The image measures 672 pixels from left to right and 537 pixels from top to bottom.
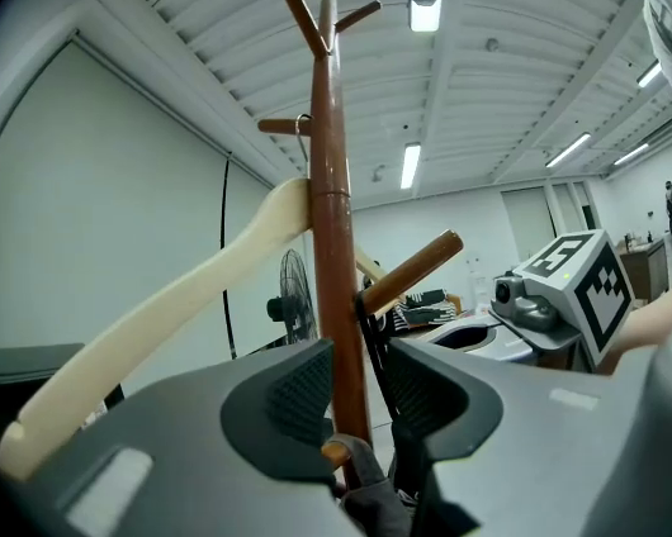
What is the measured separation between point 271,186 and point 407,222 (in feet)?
8.78

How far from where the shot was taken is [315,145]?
0.14 m

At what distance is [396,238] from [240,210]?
291.9 cm

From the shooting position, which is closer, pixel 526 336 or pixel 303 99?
pixel 526 336

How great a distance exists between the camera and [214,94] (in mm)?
1084

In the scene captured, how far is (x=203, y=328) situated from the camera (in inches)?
50.59

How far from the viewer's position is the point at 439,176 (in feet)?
9.98

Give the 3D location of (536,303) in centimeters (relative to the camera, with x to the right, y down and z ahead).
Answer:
(13.8, 2.9, 9.1)

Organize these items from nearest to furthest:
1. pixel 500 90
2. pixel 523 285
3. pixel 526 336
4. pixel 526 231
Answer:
pixel 526 336 → pixel 523 285 → pixel 500 90 → pixel 526 231

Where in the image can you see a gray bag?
(378, 508)

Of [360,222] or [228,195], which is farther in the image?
[360,222]

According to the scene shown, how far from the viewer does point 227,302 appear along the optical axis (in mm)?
1551

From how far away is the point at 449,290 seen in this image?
3.35m

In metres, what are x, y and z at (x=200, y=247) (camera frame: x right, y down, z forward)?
(-1.061, -0.142, 1.364)

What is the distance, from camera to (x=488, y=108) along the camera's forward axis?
1.35 m

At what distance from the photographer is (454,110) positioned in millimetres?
1493

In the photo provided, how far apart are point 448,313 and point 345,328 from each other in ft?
11.02

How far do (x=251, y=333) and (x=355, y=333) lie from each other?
1.89 meters
